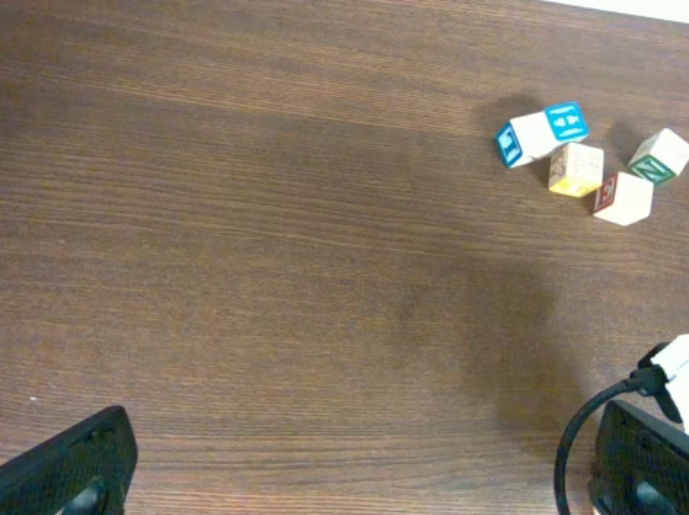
Does the blue-and-white block at (535,133) measure less than 0.06 m from side to side? Write 1 for yes and 0 for no.
1
How long would the blue-and-white block at (535,133) be if I held it up to a ruler (meters)?
~0.070 m.
